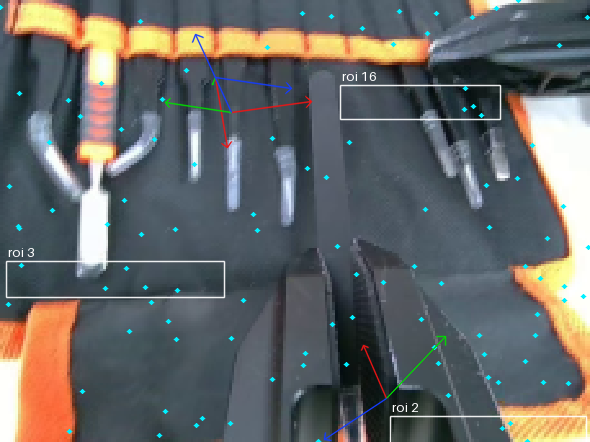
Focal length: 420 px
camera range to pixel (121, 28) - 5.8 in
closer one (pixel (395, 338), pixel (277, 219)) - pixel (395, 338)
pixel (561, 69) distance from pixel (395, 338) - 5.2 in
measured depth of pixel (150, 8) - 6.1 in
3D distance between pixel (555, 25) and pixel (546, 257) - 3.3 in
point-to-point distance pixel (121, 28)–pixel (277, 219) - 3.5 in
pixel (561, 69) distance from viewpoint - 5.6 in
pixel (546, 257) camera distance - 6.1 in
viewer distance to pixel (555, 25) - 5.5 in
